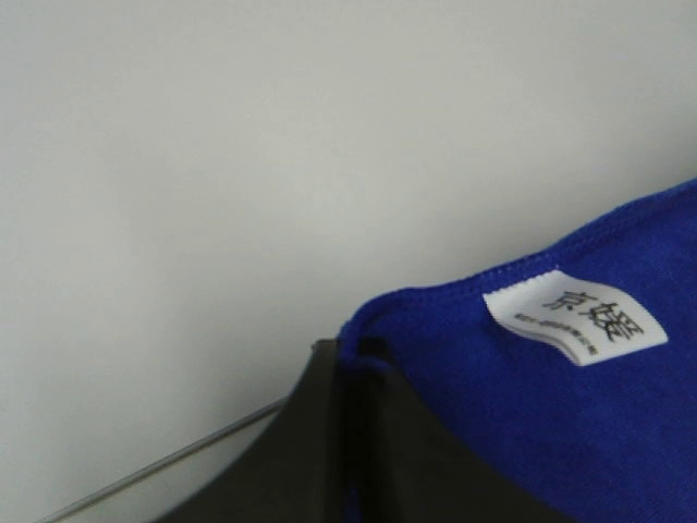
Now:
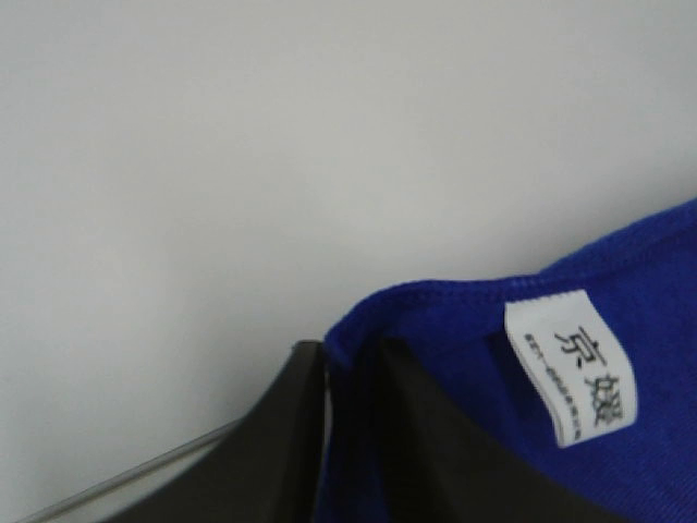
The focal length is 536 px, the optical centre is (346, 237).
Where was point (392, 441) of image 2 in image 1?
on the gripper
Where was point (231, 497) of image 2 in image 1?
on the gripper
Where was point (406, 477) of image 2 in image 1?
on the gripper
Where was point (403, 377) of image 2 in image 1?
on the gripper
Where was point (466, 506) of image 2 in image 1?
on the gripper
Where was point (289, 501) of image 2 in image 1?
on the gripper
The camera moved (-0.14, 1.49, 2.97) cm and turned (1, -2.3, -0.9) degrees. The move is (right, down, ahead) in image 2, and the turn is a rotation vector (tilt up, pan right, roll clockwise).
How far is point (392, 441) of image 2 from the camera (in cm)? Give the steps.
In image 1: it moves with the camera, so can't triangulate
Depth ≈ 9.6 cm
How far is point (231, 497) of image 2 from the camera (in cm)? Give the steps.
In image 1: it moves with the camera, so can't triangulate
Depth ≈ 6.4 cm
